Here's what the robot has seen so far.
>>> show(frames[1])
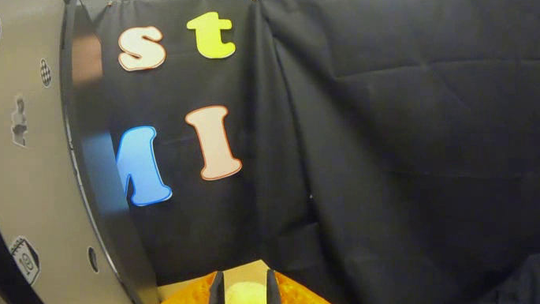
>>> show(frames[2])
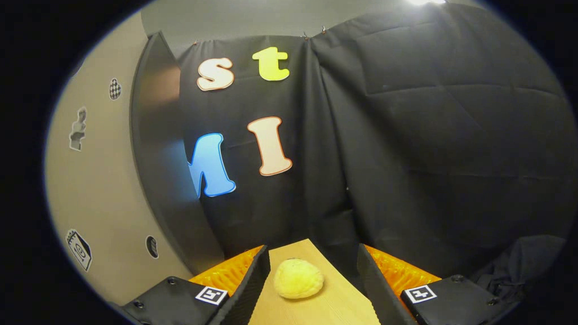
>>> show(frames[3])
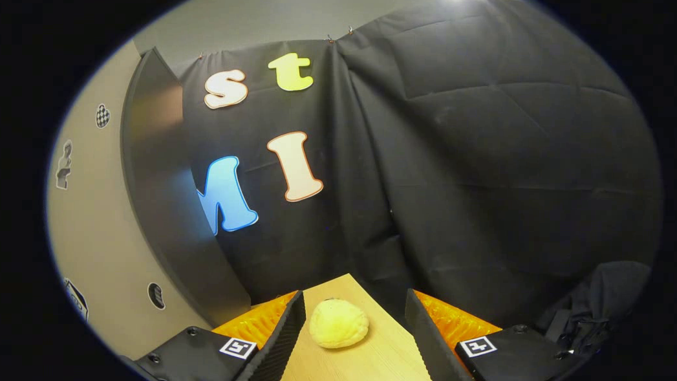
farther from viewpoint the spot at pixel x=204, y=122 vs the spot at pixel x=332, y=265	the spot at pixel x=332, y=265
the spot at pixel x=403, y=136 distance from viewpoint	73.2 centimetres
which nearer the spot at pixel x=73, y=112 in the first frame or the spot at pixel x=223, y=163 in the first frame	the spot at pixel x=73, y=112 in the first frame
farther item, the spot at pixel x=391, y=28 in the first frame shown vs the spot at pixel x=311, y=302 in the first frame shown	the spot at pixel x=391, y=28 in the first frame shown
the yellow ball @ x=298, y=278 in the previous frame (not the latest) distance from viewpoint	43.7 centimetres
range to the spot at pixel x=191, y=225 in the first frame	88.3 centimetres
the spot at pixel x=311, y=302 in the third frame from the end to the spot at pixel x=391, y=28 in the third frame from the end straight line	90.1 centimetres
